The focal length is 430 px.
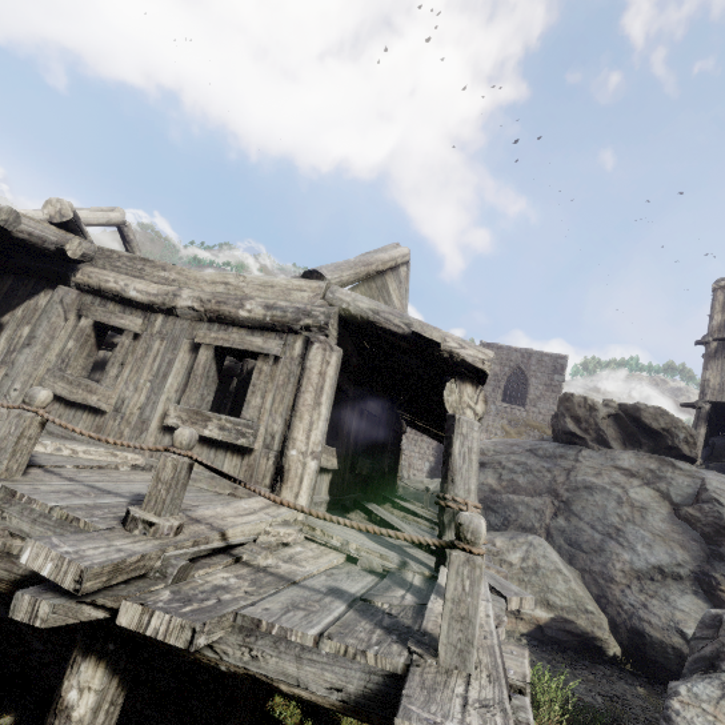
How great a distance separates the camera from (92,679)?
2.81m

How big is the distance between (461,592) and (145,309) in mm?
6101

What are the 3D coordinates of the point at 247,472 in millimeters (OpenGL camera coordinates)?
(-1455, -1379, -5404)

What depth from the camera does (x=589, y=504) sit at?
525 inches

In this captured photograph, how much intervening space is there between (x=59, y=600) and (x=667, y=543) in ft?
44.9

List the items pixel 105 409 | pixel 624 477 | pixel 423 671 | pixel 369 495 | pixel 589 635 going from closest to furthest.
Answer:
1. pixel 423 671
2. pixel 105 409
3. pixel 369 495
4. pixel 589 635
5. pixel 624 477

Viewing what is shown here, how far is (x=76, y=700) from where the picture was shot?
2.76 meters

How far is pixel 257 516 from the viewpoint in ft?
14.2

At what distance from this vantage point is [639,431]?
48.3 feet

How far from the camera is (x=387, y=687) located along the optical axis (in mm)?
2332

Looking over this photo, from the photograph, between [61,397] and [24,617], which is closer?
[24,617]

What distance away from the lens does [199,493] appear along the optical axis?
5038 mm

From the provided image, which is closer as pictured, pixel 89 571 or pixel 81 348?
pixel 89 571

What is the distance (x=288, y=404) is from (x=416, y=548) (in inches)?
111

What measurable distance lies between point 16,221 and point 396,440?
1063cm

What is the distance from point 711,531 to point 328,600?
12229 millimetres

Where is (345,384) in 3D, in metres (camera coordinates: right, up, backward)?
(-0.28, -0.35, -7.00)

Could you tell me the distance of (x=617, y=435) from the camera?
590 inches

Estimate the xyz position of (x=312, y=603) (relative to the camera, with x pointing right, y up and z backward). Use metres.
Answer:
(-0.36, -1.70, -3.06)

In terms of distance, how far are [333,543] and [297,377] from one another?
2054 millimetres

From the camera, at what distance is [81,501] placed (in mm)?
3448

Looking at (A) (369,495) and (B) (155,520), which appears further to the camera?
(A) (369,495)

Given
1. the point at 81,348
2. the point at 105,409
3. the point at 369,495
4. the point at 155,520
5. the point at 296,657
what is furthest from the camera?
the point at 369,495
